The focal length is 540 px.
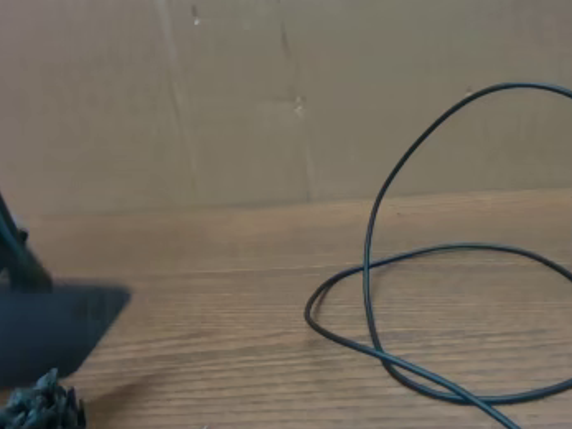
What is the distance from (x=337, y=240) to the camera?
550 mm

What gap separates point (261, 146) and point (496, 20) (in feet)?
0.971

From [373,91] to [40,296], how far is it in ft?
1.327

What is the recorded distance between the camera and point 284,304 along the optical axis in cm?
46.4

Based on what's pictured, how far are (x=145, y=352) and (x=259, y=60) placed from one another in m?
0.337

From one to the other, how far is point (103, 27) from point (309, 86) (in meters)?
0.247

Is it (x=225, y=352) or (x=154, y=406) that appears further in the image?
(x=225, y=352)

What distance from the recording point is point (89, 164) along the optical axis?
72.1 cm

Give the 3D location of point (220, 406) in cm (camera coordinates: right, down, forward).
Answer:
(-4.3, 12.9, 36.6)

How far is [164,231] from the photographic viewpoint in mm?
656

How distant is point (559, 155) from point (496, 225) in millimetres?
124

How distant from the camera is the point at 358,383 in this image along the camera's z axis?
357 millimetres

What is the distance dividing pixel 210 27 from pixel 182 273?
272 mm

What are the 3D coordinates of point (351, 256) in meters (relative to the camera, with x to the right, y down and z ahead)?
(0.065, 0.041, 0.516)

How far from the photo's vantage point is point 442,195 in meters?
0.600

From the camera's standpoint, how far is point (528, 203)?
1.781 ft

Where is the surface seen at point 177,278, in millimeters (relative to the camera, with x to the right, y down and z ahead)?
(-104, 62, 542)

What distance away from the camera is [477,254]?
0.474 meters

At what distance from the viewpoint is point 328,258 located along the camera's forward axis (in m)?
0.521

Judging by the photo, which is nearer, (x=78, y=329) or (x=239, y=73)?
(x=78, y=329)

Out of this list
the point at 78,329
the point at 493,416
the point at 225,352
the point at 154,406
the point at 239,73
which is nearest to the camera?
the point at 493,416

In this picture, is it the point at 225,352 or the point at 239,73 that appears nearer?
the point at 225,352

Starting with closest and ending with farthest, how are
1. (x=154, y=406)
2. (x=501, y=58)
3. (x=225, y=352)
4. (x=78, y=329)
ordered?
(x=78, y=329)
(x=154, y=406)
(x=225, y=352)
(x=501, y=58)
